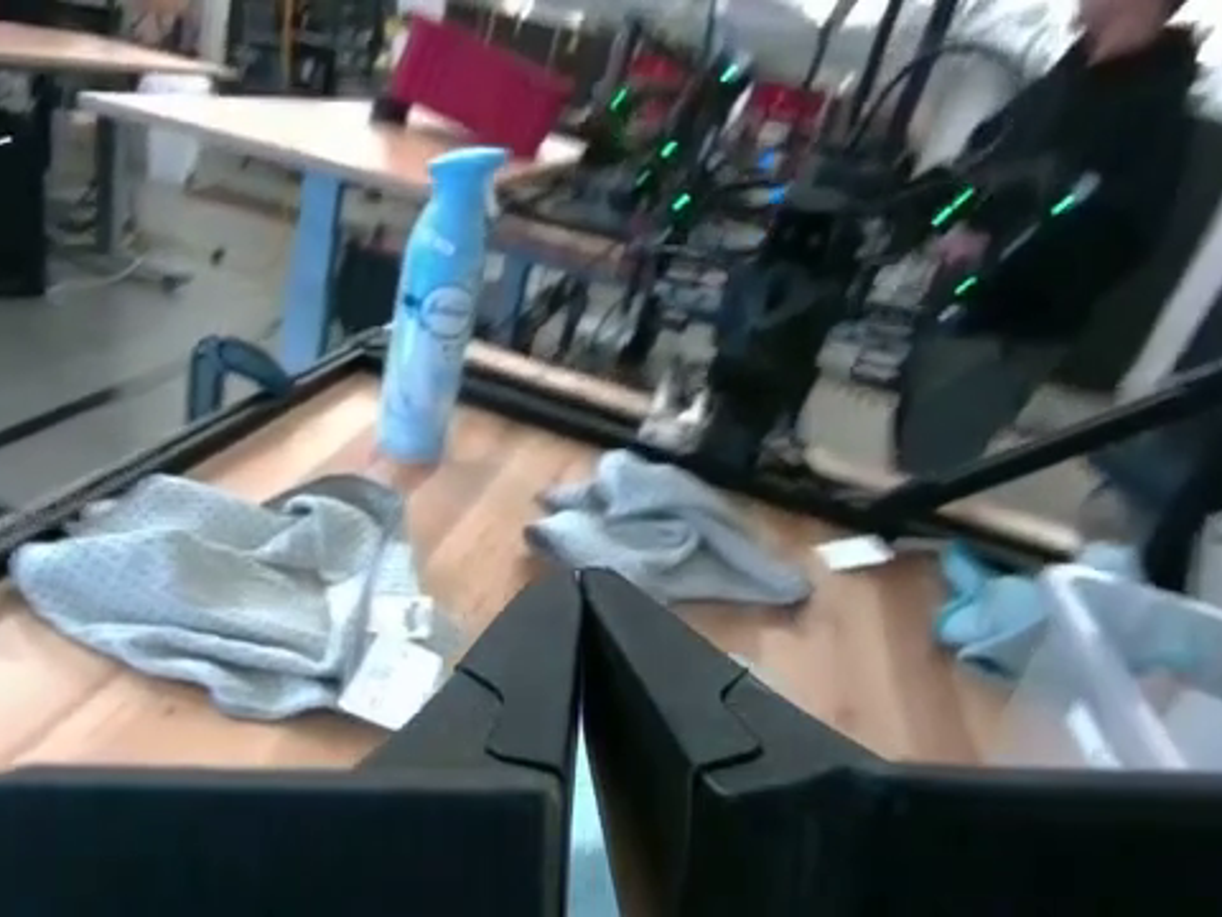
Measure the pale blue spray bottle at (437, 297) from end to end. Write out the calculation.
True size ≈ 24.0 cm
Opposite edges: (404, 459), (468, 150)
Size in pixels = √((468 - 404)² + (459 - 150)²) = 316 px
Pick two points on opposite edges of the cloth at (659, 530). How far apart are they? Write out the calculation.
True size ≈ 20.4 cm
Opposite edges: (552, 489), (809, 589)
Size in pixels = √((809 - 552)² + (589 - 489)²) = 276 px
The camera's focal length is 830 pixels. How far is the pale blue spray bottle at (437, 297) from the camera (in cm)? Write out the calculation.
Depth = focal length · true size / size in pixels = 830 · 24.0 / 316 = 63.0 cm
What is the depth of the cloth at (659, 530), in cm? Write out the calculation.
Depth = focal length · true size / size in pixels = 830 · 20.4 / 276 = 61.3 cm
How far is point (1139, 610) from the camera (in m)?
0.384
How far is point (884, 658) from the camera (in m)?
0.560
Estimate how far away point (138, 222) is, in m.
4.365
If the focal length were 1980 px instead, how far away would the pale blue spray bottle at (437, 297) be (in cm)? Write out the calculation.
Depth = focal length · true size / size in pixels = 1980 · 24.0 / 316 = 150.4 cm
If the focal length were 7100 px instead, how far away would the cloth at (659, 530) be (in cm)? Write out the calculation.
Depth = focal length · true size / size in pixels = 7100 · 20.4 / 276 = 524.8 cm
